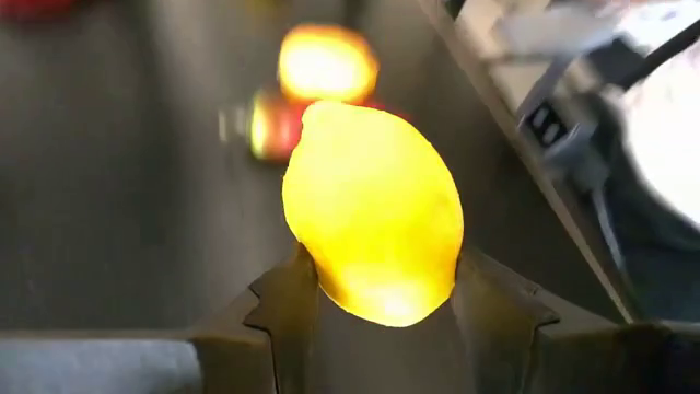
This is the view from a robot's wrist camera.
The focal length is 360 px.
Input: Quick one: depth of the yellow lemon at (373,208) (centimetres)? Just the number.
Output: 9.7
Input: Give your best guess for how wide the yellow lemon at (373,208) is. Answer in centimetres. Just the number.
Output: 5.4
